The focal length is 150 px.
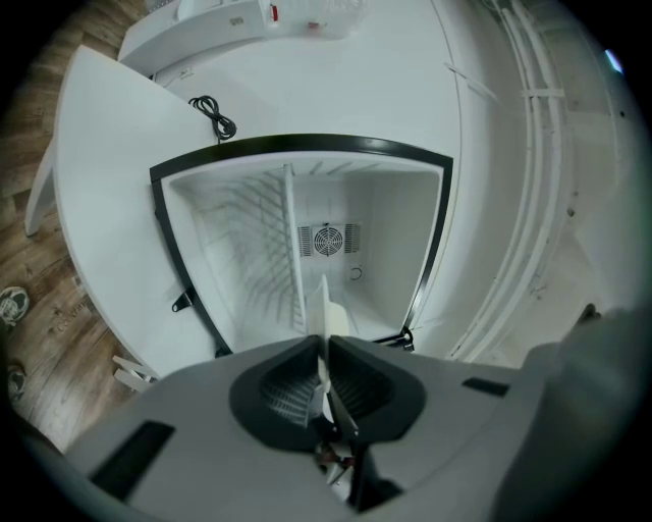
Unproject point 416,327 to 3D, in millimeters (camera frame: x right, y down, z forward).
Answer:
(1029, 774, 1525)

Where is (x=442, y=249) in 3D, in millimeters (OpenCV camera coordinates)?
(951, -88, 1076)

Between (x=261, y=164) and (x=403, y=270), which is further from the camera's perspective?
(x=403, y=270)

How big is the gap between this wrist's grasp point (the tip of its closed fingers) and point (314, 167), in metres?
0.232

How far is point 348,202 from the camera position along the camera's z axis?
15.31 inches

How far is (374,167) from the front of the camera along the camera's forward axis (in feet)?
0.692

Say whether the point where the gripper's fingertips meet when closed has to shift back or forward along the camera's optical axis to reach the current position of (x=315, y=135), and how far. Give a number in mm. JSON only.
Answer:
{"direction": "forward", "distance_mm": 39}

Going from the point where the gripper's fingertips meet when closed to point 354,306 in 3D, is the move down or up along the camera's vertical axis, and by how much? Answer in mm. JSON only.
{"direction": "down", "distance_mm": 82}

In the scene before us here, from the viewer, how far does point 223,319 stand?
0.885ft

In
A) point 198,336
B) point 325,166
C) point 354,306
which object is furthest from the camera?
point 354,306

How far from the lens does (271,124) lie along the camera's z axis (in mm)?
340

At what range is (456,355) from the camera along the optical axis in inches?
52.82

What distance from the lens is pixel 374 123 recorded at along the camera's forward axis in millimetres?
385

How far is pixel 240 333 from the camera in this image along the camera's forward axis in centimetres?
32.8

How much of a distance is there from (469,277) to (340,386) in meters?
1.941

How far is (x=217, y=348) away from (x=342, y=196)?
488mm

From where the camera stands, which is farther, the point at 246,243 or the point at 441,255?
the point at 441,255

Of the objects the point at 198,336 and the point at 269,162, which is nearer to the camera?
the point at 269,162

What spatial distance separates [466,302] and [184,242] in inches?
95.02

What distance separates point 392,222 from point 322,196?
0.184m

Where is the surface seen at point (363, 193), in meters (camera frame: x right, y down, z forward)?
(0.099, -0.177, 0.382)

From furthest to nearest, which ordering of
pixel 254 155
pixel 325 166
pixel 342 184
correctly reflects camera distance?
pixel 342 184 → pixel 325 166 → pixel 254 155

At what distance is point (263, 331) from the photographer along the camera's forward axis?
1.137 feet

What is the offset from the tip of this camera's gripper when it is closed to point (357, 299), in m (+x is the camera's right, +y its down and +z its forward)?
(0.088, 0.067, 0.349)

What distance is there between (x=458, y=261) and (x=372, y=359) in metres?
1.634

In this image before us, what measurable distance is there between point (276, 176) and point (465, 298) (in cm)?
219.9

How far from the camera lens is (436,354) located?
2061 mm
